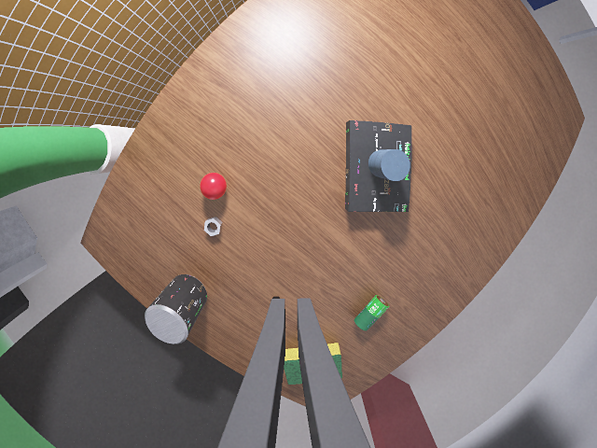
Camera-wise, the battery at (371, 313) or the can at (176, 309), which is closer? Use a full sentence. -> For the battery at (371, 313) versus the can at (176, 309), closer to the camera is the can.
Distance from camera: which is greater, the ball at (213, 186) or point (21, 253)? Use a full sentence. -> Between the ball at (213, 186) and point (21, 253), the object deeper in the scene is point (21, 253).
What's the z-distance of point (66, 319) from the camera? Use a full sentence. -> Looking through the camera, point (66, 319) is about 42.6 centimeters away.
